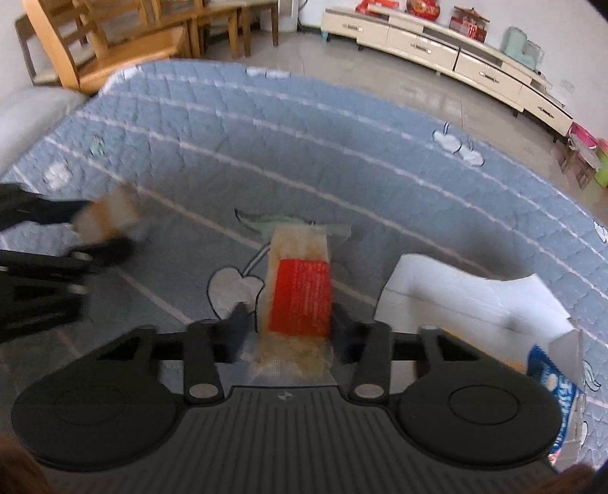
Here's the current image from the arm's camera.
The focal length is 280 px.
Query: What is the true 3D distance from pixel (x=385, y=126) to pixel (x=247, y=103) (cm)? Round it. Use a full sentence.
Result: Measured point to point, pixel (x=385, y=126) and pixel (x=247, y=103) are 14 cm apart.
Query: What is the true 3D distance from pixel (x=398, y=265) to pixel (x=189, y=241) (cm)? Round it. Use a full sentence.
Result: Measured point to point, pixel (x=398, y=265) and pixel (x=189, y=241) are 13 cm apart.
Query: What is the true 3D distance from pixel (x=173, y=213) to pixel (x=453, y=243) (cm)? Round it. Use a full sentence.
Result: Measured point to point, pixel (x=173, y=213) and pixel (x=453, y=243) are 19 cm apart.
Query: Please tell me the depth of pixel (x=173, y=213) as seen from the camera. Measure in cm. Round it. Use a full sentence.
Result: Pixel (x=173, y=213) has a depth from the camera of 18 cm.
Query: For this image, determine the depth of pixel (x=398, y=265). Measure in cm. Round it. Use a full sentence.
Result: Measured from the camera, pixel (x=398, y=265) is 16 cm away.
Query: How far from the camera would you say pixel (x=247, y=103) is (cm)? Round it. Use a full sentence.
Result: Measured from the camera, pixel (x=247, y=103) is 26 cm away.
